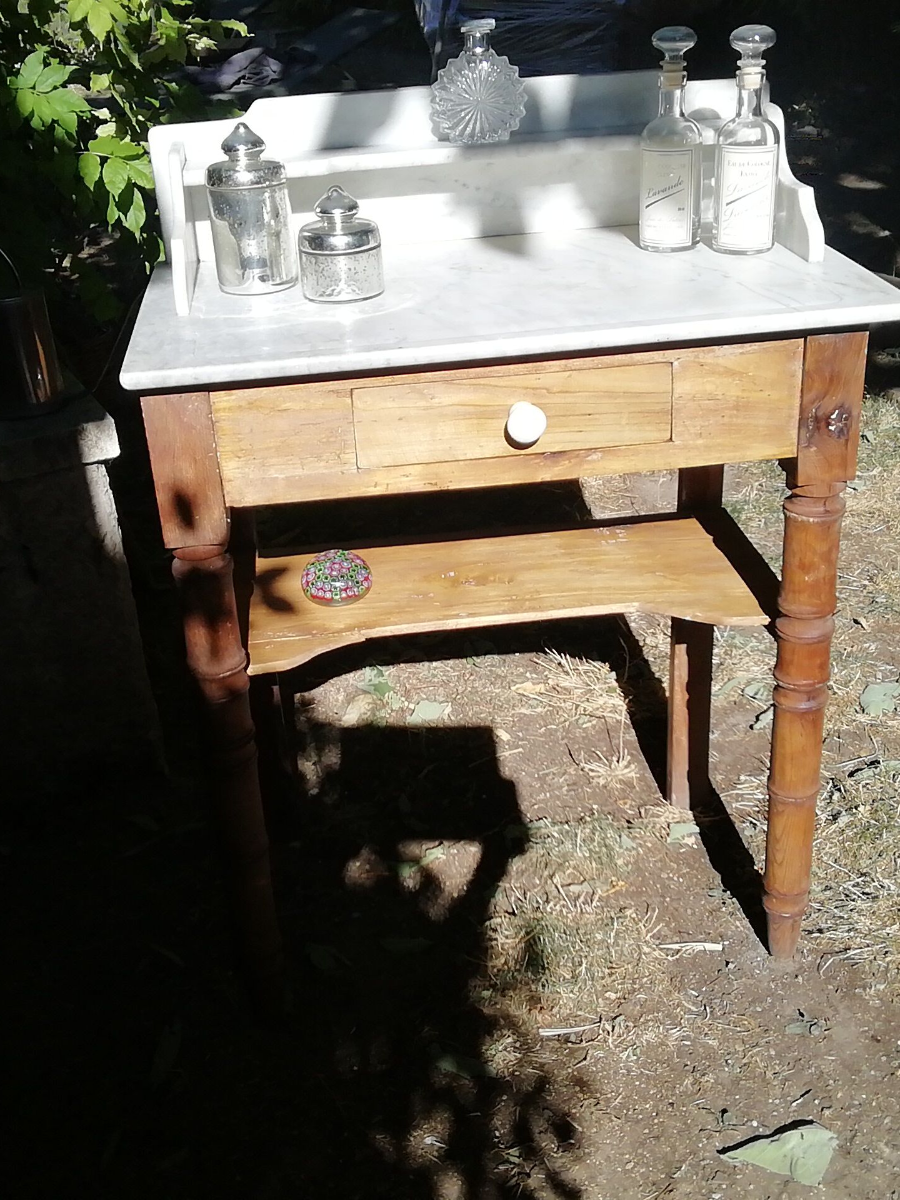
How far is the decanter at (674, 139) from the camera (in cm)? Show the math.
Edge pixels: (674, 26), (666, 252)
Real span ≈ 23.5 cm
Apparent span = √((674 − 666)² + (252 − 26)²) = 226 px
Focal length ≈ 1290 px
Distance from the camera = focal length × real span / apparent span = 1290 × 23.5 / 226 = 134.1 cm
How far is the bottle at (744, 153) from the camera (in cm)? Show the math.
Edge pixels: (753, 24), (742, 254)
Real span ≈ 23.4 cm
Apparent span = √((753 − 742)² + (254 − 24)²) = 230 px
Distance from the camera = focal length × real span / apparent span = 1290 × 23.4 / 230 = 131.2 cm
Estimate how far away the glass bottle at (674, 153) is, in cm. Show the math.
Edge pixels: (675, 26), (667, 252)
Real span ≈ 23.5 cm
Apparent span = √((675 − 667)² + (252 − 26)²) = 226 px
Distance from the camera = focal length × real span / apparent span = 1290 × 23.5 / 226 = 134.1 cm
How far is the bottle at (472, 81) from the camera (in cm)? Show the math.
Edge pixels: (478, 18), (478, 144)
Real span ≈ 13.3 cm
Apparent span = 144 − 18 = 126 px
Distance from the camera = focal length × real span / apparent span = 1290 × 13.3 / 126 = 136.2 cm
